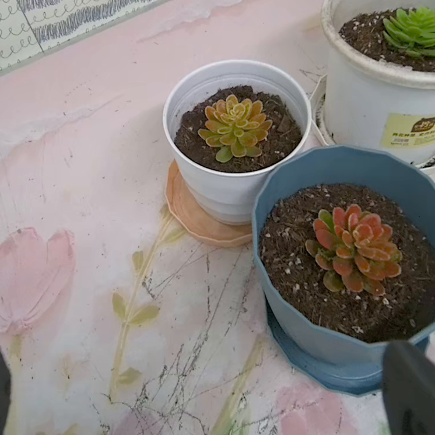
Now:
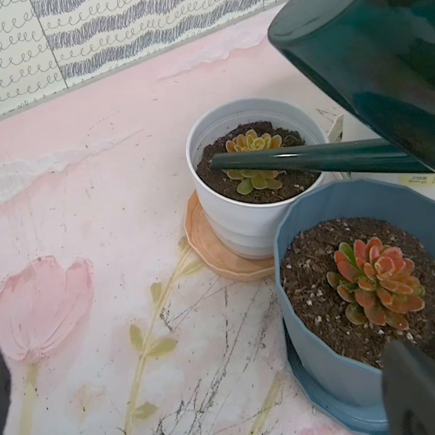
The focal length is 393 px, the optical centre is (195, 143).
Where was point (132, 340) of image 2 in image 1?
[114, 309]
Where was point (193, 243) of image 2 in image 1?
[175, 211]
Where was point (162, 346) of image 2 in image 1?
[145, 314]
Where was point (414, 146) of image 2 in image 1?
moved
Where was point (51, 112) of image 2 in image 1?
[25, 78]
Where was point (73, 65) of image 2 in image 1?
[47, 27]
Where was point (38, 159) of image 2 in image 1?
[14, 128]
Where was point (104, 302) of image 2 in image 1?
[86, 272]
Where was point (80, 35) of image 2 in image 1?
out of view
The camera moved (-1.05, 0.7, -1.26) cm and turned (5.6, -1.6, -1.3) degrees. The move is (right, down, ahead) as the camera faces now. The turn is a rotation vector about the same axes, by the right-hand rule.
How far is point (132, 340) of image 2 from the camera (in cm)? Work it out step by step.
Match in image 1: (114, 309)
Lens distortion: small, but non-square pixels can throw off triangulation
Depth: about 37.9 cm
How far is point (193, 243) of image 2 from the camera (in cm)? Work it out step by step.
Match in image 1: (175, 211)
Lens distortion: small, but non-square pixels can throw off triangulation
Depth: about 43.1 cm
